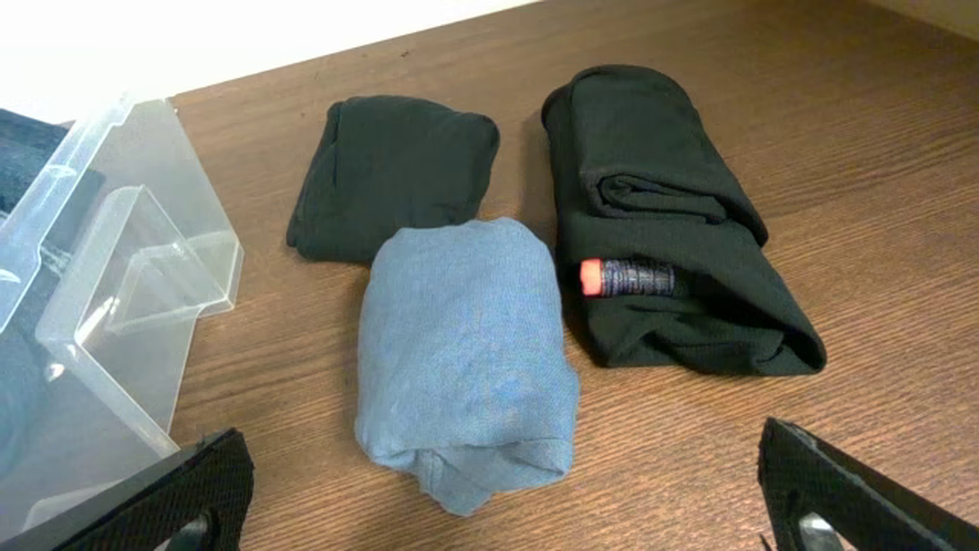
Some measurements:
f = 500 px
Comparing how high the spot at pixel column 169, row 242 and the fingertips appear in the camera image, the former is higher.
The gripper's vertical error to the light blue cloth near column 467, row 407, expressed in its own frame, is 49 millimeters down.
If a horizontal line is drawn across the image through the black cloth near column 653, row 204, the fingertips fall below it.
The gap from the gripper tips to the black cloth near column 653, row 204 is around 197 millimeters.
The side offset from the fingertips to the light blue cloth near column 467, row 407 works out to 7 millimeters to the left.
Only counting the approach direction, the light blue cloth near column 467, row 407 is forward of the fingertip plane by 73 millimeters.
